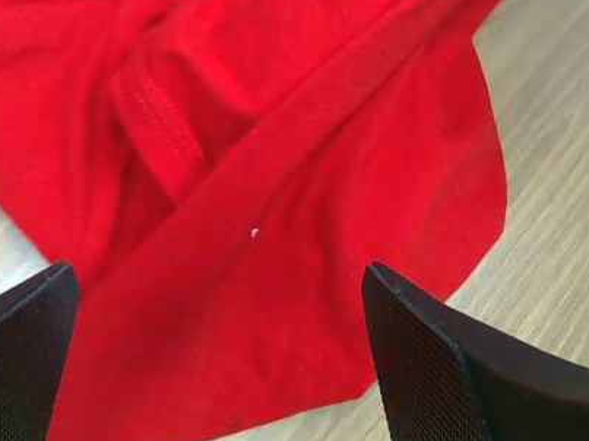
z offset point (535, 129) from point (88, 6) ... 7.4 cm.
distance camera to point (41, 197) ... 24.0 cm.
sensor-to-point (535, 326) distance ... 30.8 cm.
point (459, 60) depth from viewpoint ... 28.3 cm.
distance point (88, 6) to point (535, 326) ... 27.0 cm.
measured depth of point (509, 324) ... 30.4 cm.
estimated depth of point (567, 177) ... 32.1 cm.
